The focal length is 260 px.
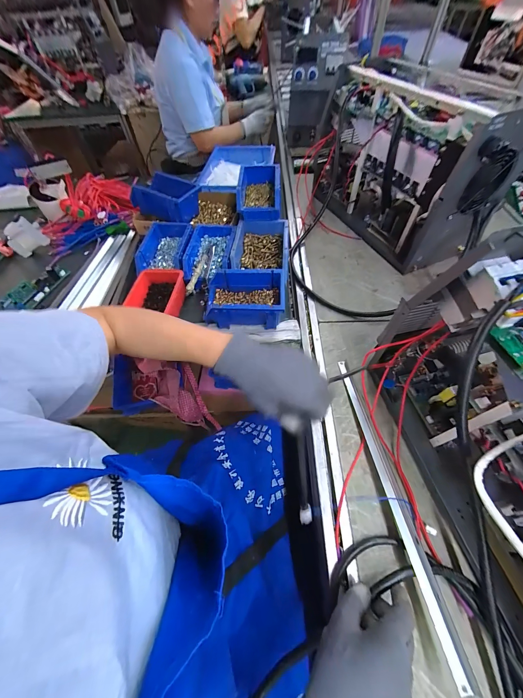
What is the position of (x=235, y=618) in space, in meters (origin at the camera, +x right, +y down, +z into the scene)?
(-0.034, 0.344, 0.328)

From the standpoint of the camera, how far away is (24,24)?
4.726 feet

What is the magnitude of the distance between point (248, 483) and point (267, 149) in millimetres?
998

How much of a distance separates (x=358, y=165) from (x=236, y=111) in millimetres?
1034

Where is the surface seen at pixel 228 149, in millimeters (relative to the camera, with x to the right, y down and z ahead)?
(-108, -663, 852)

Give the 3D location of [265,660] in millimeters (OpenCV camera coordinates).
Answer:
(6, 407, 335)

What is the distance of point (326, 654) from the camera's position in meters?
0.24

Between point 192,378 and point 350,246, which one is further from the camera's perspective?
point 192,378

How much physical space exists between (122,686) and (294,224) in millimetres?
895

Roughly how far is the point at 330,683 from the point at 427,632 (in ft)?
0.54

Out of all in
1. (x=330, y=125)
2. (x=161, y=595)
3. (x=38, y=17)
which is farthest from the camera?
(x=38, y=17)

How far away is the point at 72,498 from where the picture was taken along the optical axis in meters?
0.17

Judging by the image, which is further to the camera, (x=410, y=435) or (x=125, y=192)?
(x=125, y=192)

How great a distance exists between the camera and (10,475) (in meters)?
0.14

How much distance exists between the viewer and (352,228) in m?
0.75

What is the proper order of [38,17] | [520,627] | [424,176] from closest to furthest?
[520,627] → [424,176] → [38,17]

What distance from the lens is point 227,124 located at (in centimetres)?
115.8

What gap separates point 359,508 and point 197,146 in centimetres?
137.0

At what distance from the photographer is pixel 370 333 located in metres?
0.54

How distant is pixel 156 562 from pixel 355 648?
0.680 ft

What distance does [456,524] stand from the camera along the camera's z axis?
362 millimetres

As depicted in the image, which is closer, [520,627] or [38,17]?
[520,627]

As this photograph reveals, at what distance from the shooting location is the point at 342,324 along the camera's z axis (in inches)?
22.31
